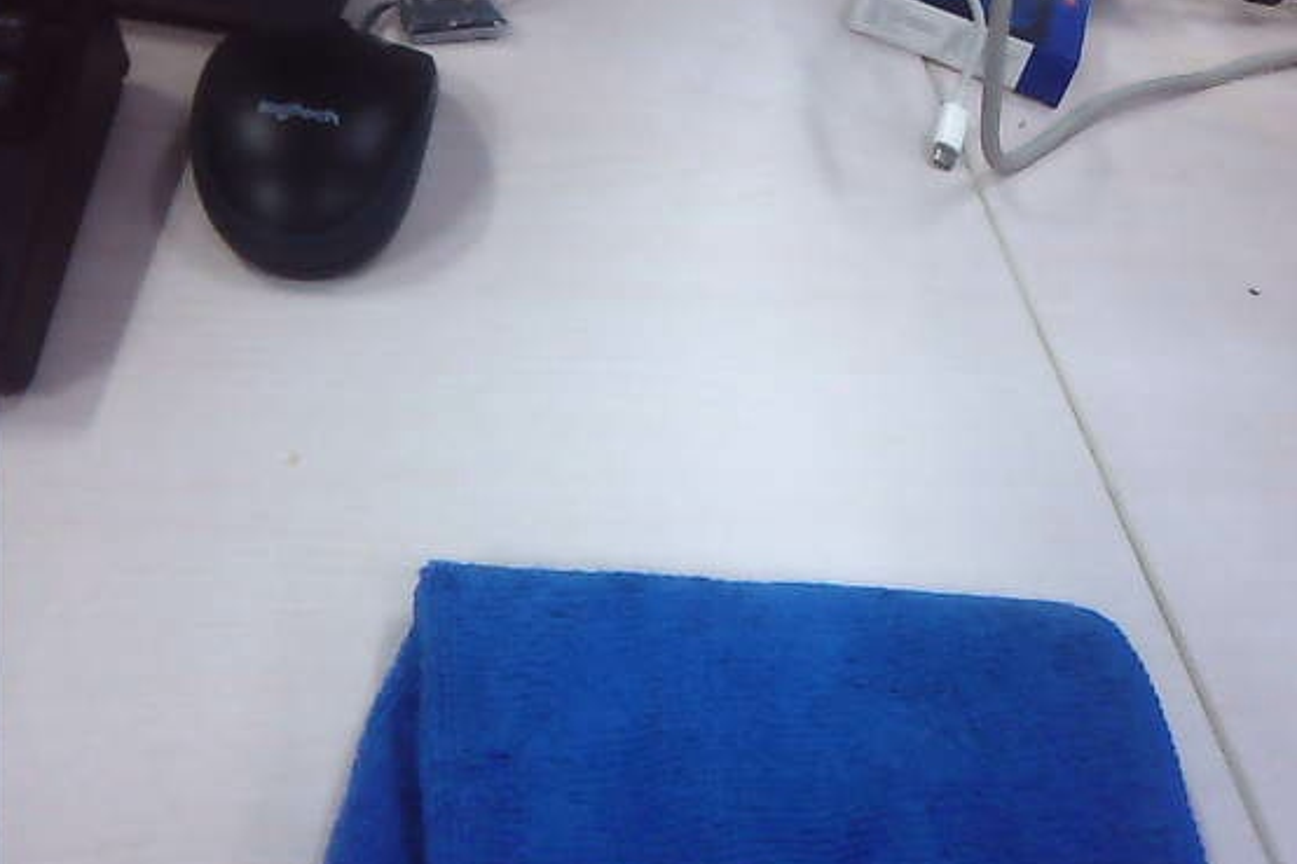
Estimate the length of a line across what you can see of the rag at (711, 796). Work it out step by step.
Physical size ≈ 16.8 cm
Edge pixels: (347, 796), (1188, 796)
Size in pixels = 1188 - 347 = 841 px
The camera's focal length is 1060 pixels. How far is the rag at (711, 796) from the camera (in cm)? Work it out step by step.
Distance = focal length * physical size / size in pixels = 1060 * 16.8 / 841 = 21.2 cm
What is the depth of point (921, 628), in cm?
23.9
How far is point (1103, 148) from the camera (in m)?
0.446
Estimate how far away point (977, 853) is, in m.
0.208
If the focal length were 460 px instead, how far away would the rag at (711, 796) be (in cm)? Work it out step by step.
Distance = focal length * physical size / size in pixels = 460 * 16.8 / 841 = 9.2 cm
